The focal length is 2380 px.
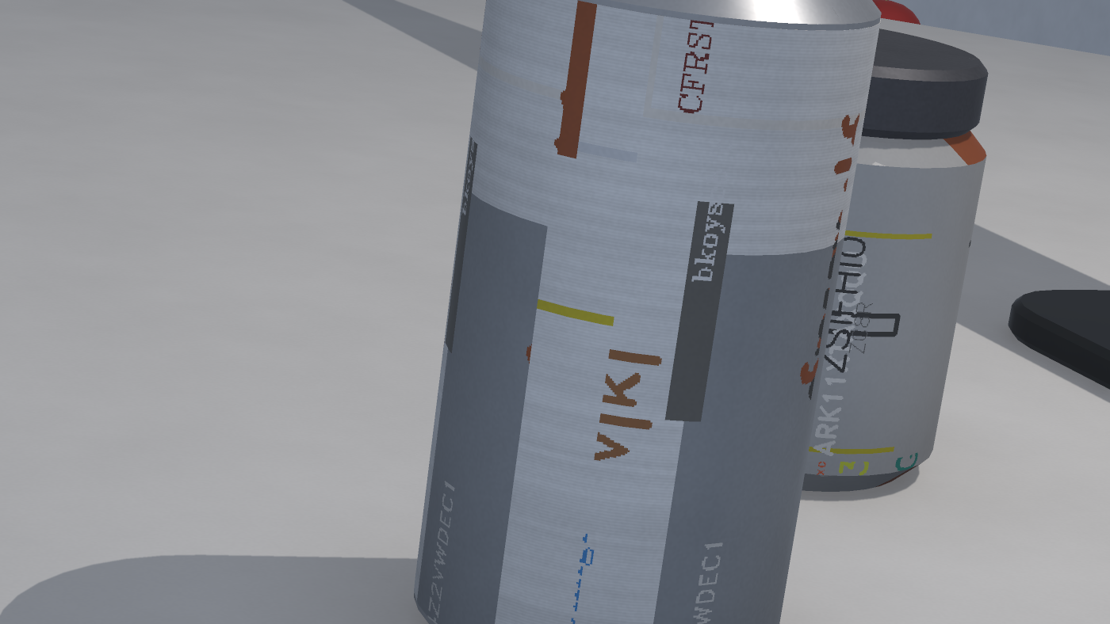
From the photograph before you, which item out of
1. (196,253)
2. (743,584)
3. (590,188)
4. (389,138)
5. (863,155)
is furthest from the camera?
(389,138)

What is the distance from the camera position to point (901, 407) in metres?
0.52

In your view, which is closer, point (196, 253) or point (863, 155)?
point (863, 155)

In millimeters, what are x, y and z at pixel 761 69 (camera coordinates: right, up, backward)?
(32, 38, -371)

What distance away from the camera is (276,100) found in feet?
2.83

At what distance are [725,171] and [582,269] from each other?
28 mm

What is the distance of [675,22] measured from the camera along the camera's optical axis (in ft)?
1.21

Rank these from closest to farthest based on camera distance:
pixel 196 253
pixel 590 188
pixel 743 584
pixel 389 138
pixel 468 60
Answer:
pixel 590 188 → pixel 743 584 → pixel 196 253 → pixel 389 138 → pixel 468 60

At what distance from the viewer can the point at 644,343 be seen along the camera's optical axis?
38.1 cm

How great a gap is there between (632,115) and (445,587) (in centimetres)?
9.2

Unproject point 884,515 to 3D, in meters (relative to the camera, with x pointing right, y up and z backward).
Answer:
(0.071, -0.044, -0.512)

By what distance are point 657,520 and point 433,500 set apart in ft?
0.14

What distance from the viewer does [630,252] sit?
378 millimetres

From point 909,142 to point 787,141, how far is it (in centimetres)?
13.0

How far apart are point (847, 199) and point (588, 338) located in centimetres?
5.2

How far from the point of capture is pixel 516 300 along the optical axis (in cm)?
38.8

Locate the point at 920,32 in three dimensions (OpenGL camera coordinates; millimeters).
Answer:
(195, 150, -1270)

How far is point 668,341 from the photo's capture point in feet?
1.25

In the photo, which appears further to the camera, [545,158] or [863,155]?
[863,155]

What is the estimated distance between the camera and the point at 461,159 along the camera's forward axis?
807 millimetres

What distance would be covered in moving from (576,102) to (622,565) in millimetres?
77

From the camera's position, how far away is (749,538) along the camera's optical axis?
0.40 metres
